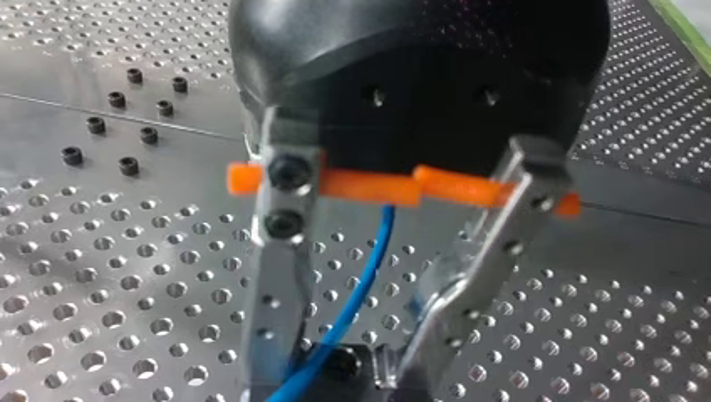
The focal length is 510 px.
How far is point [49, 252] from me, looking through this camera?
Approx. 233 mm
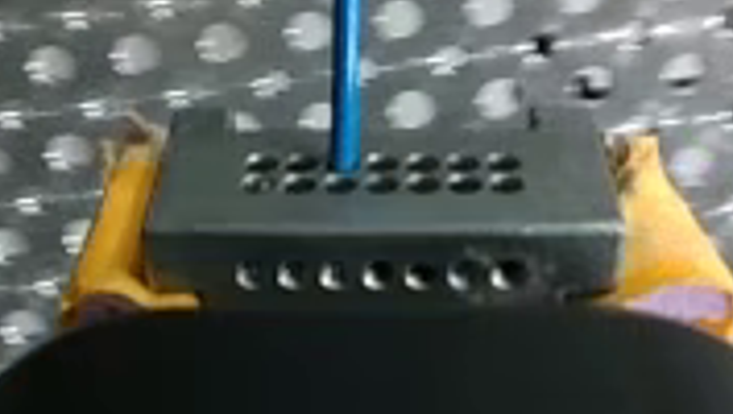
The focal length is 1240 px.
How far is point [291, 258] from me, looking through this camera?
Approx. 114 mm
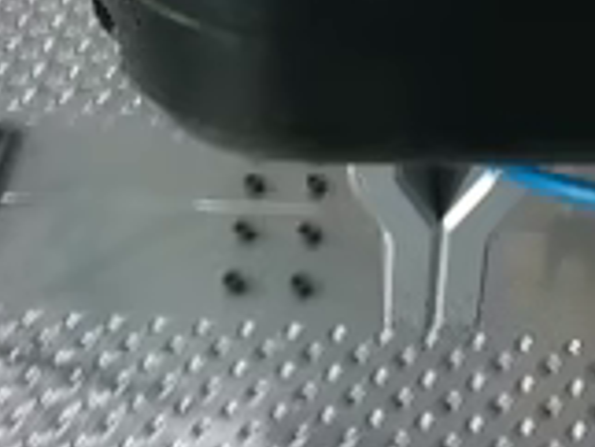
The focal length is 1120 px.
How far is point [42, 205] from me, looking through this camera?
Approx. 549 mm
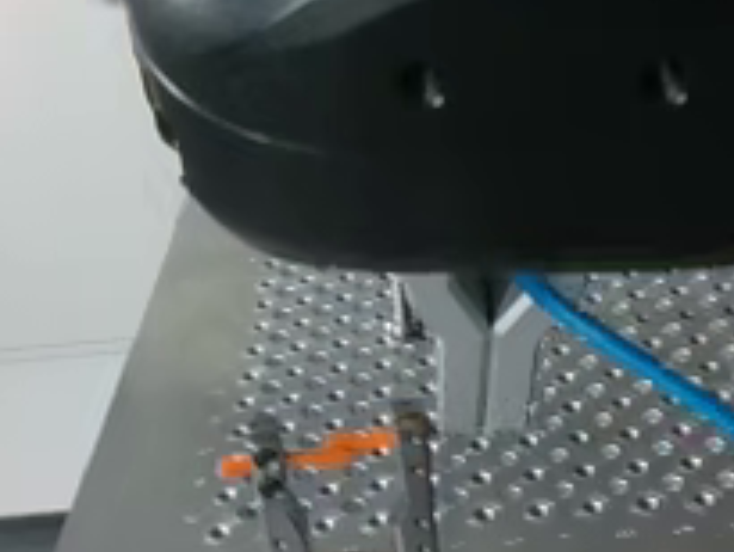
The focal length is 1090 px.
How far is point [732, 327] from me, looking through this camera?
Approx. 480 mm
